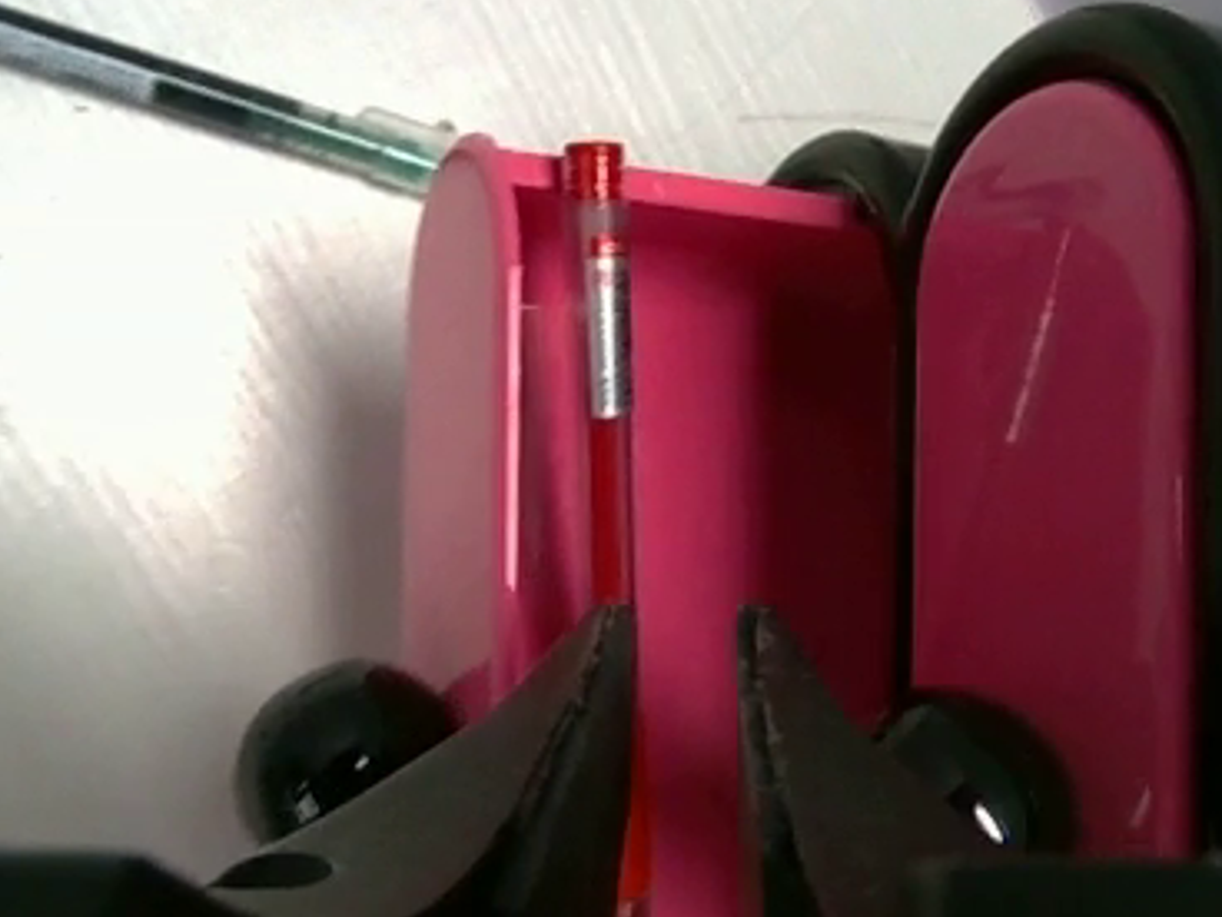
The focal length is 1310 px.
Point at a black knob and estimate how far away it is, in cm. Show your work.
Position in the image: (350, 722)
Edge pixels: (236, 792), (419, 682)
Span in pixels = √((419 − 236)² + (792 − 682)²) = 214 px
Real span ≈ 2.7 cm
Distance = focal length × real span / span in pixels = 1310 × 2.7 / 214 = 16.5 cm
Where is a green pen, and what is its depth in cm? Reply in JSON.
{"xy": [380, 147], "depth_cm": 27.1}
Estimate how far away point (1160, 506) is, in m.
0.139
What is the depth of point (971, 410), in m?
0.169
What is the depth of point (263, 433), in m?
0.264
